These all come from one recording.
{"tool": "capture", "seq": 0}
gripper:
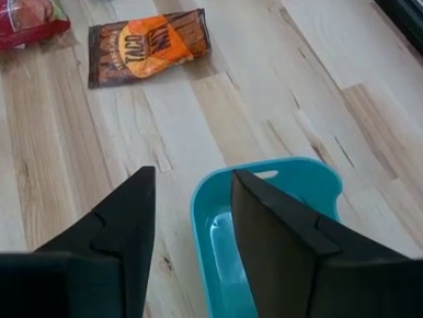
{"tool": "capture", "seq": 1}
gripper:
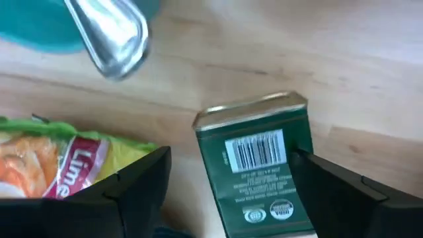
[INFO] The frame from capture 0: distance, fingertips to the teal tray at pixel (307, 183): 179 millimetres
